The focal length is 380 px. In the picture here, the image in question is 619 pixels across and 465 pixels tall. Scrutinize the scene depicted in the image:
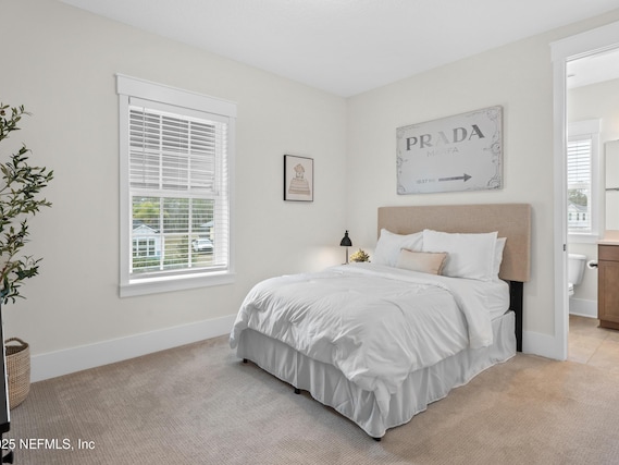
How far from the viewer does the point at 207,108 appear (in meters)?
3.64

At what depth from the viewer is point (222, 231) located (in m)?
3.86

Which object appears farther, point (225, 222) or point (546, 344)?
point (225, 222)

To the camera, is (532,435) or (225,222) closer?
(532,435)

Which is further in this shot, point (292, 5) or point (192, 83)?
point (192, 83)

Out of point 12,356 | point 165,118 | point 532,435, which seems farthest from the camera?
point 165,118

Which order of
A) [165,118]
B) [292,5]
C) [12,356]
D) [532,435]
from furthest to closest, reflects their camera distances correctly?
[165,118], [292,5], [12,356], [532,435]

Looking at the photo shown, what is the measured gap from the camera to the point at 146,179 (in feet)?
11.0

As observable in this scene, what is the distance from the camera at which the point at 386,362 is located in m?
1.98

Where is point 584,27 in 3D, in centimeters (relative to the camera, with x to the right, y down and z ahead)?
(217, -161, 293)

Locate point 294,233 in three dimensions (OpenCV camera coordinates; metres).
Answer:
(-0.17, 0.01, 4.42)

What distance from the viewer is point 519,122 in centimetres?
331

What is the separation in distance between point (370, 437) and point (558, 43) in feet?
10.8

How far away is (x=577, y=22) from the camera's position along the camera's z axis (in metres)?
2.96

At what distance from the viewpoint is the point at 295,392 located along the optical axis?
254 cm

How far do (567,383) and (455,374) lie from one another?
0.82 meters

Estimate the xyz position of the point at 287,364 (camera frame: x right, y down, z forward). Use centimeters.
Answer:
(-15, 90, 262)

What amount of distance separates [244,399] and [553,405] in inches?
76.2

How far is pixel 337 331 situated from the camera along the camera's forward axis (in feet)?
6.97

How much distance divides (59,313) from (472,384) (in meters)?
3.04

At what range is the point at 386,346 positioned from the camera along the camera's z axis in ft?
6.61

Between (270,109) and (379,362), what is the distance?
306 cm

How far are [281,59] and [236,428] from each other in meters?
3.25
